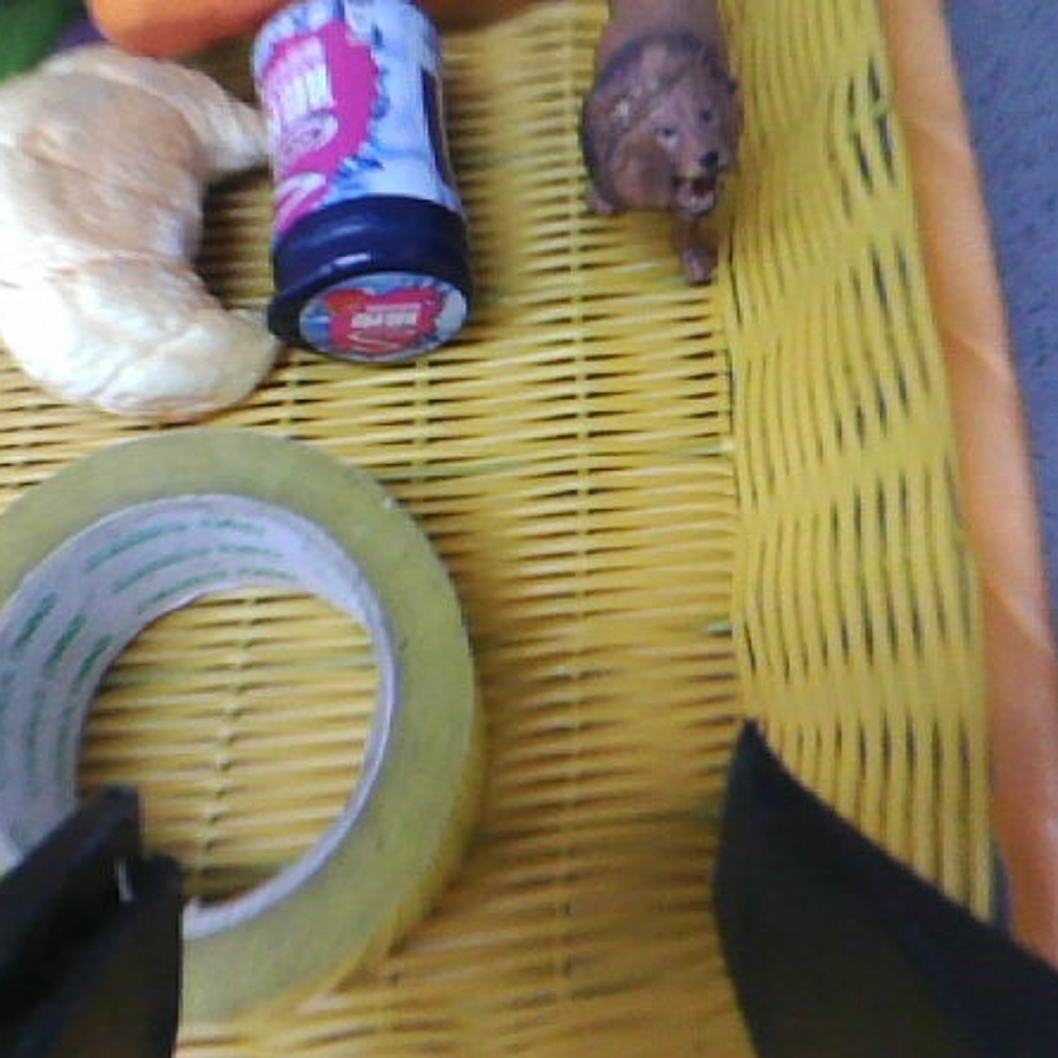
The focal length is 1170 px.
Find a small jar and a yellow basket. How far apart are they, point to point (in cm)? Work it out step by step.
Small jar: at (367, 243), depth ≈ 25.9 cm
Yellow basket: at (733, 500), depth ≈ 27.4 cm
Offset in the image plane ≈ 10.2 cm
Depth offset = 27.4 − 25.9 = 1.5 cm
Total distance = √(offset in the image plane² + depth offset²) = √(10.2² + 1.5²) = 10.3 cm
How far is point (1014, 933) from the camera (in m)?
0.18
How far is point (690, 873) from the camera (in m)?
0.24
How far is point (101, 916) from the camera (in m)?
0.10
